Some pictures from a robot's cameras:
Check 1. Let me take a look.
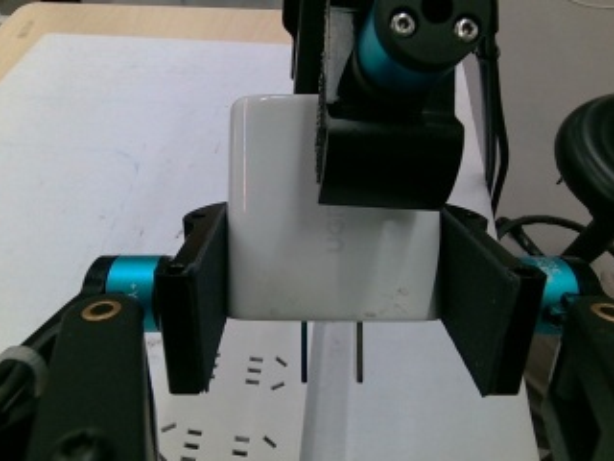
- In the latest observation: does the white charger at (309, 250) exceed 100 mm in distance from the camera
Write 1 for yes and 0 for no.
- 0
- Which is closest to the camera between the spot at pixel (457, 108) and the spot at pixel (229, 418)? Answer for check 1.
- The spot at pixel (229, 418).
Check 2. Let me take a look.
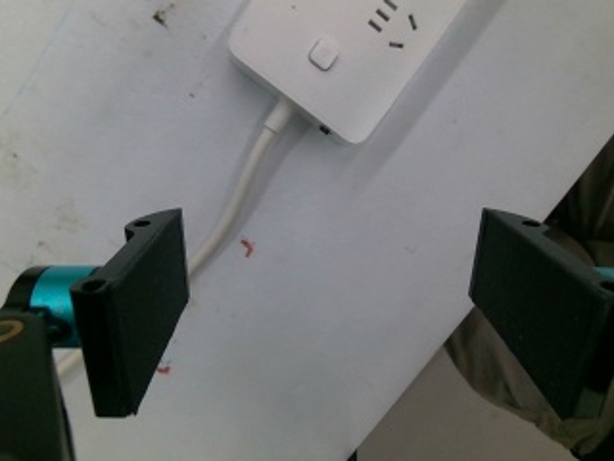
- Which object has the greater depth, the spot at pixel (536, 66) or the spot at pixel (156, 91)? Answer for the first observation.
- The spot at pixel (536, 66).
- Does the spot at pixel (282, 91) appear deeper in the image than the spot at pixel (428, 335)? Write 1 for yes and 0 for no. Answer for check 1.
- 1
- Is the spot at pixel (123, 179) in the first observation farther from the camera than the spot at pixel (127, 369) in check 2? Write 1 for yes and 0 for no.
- 1
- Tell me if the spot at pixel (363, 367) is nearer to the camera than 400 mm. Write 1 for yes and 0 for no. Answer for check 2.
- 1
